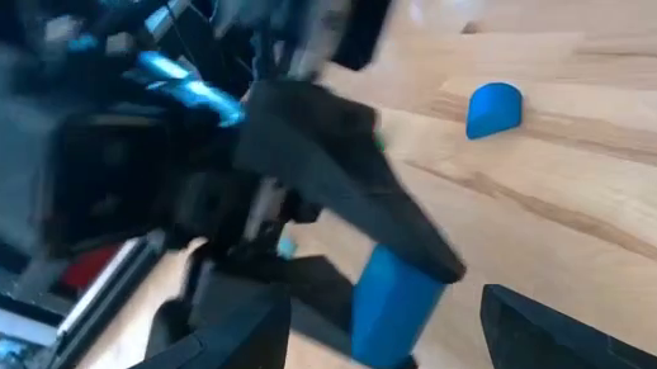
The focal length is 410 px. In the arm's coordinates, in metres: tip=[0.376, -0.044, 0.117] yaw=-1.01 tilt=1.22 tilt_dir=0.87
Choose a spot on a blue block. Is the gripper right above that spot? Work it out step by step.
Blue block: at (496, 102)
Going straight down, the gripper lands at: (419, 323)
Offset right in the image ≈ 0.036 m
Offset up in the image ≈ 0.197 m
Image right, in the arm's axes = (cos(yaw), sin(yaw)) = (cos(-1.01), sin(-1.01)) = (0.532, -0.847)
Image up, in the arm's axes = (-sin(yaw), cos(yaw)) = (0.847, 0.532)
Move = offset right × image right + offset up × image up = 0.036 × (0.532, -0.847) + 0.197 × (0.847, 0.532) = (0.186, 0.074) m
New position = tip + move = (0.376, -0.044) + (0.186, 0.074) = (0.562, 0.030) m
Distance to move = √(0.186² + 0.074²) = 0.200 m
Lined up (within 0.02 m)? 0.200 ≥ 0.02, so no
